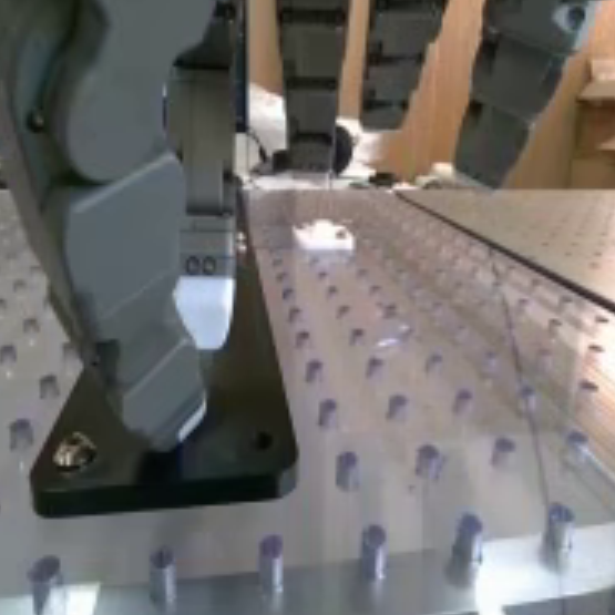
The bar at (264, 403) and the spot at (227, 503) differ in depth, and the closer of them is the spot at (227, 503).
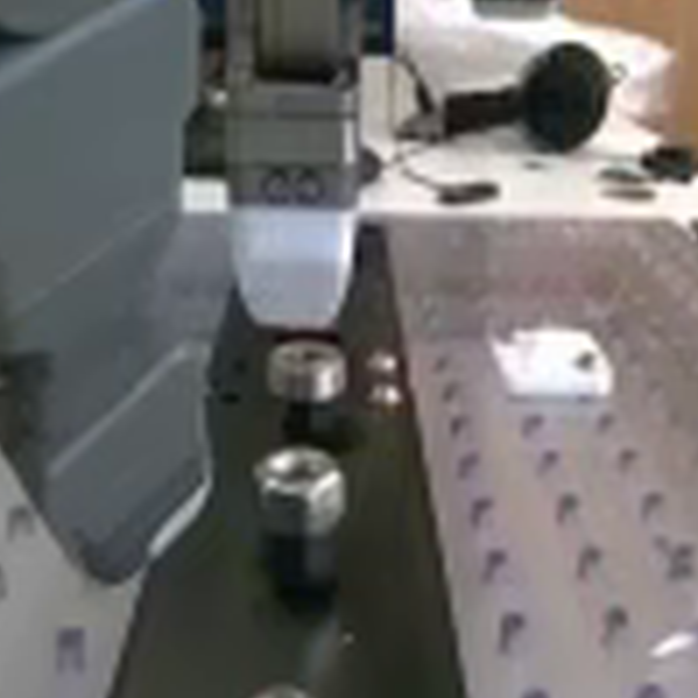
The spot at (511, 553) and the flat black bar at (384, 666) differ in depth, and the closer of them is the flat black bar at (384, 666).
